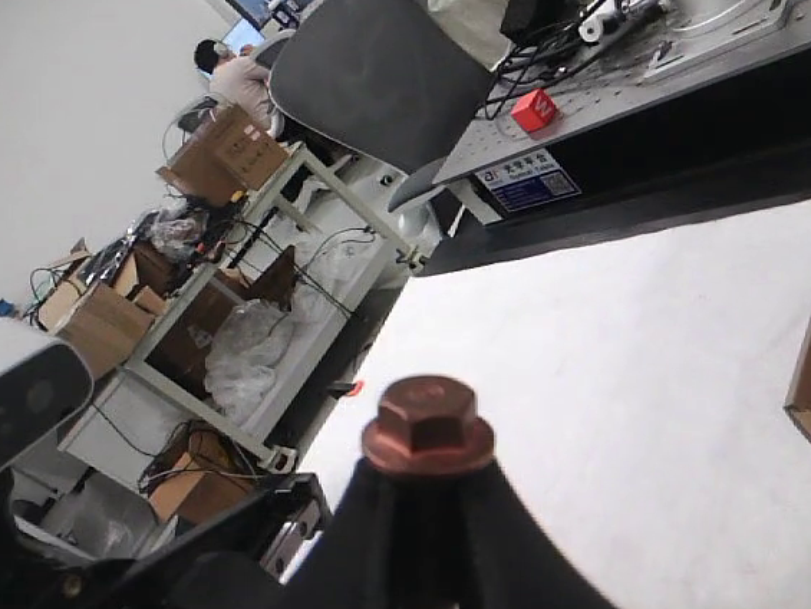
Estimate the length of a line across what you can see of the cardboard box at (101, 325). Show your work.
Real size ≈ 17.5 cm
Endpoints: (77, 301), (130, 354)
Size in the image = sqrt((130 - 77)^2 + (354 - 301)^2) = 75 px
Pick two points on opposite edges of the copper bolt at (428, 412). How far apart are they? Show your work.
Real size ≈ 1.5 cm
Endpoints: (428, 377), (428, 474)
Size in the image = 474 - 377 = 97 px
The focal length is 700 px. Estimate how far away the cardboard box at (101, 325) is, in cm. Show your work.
Depth = focal length * real size / size in the image = 700 * 17.5 / 75 = 163.3 cm
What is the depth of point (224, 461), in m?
1.902
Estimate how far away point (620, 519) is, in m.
0.404
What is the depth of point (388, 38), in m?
1.416
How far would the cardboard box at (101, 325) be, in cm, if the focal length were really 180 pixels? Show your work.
Depth = focal length * real size / size in the image = 180 * 17.5 / 75 = 42.0 cm
